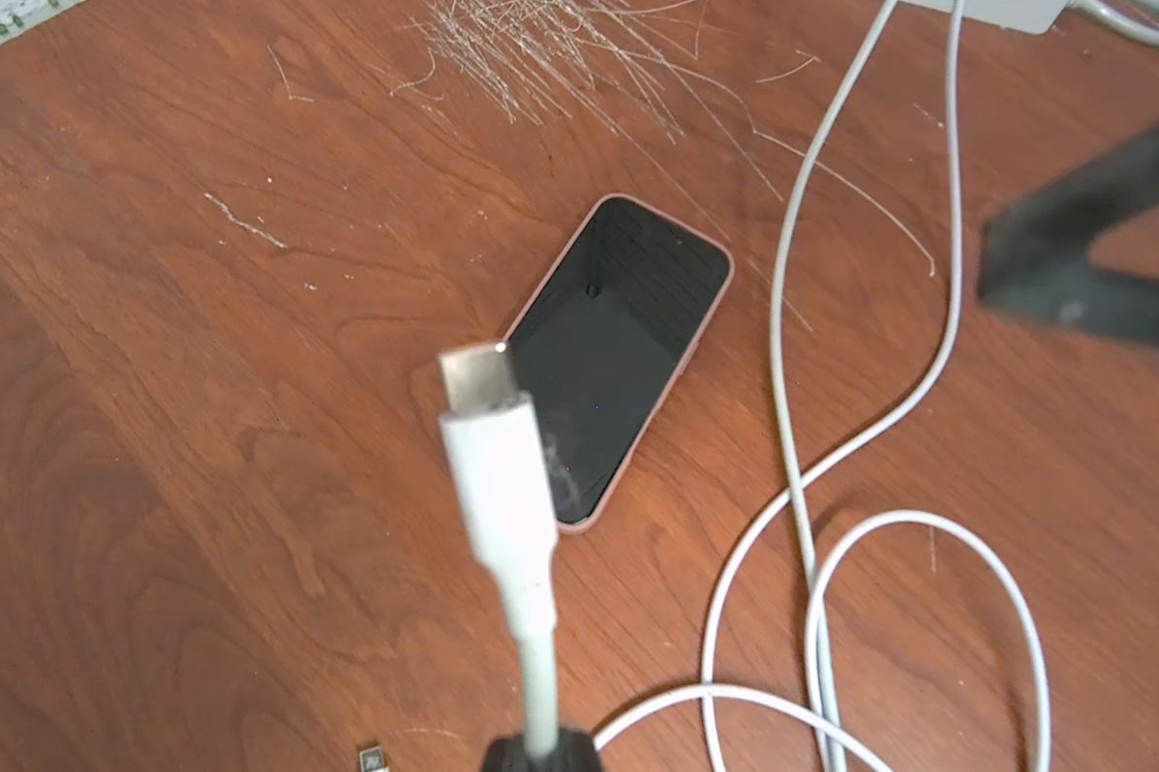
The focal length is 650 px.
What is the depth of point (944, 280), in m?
0.32
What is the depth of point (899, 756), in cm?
24.0
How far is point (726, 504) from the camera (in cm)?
27.2
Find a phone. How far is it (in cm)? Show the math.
Position in the image: (613, 318)
Edge pixels: (518, 316), (661, 399)
Apparent size = sqrt((661 - 518)**2 + (399 - 316)**2) = 165 px
Real size ~ 7.3 cm
Depth = focal length * real size / apparent size = 650 * 7.3 / 165 = 28.8 cm
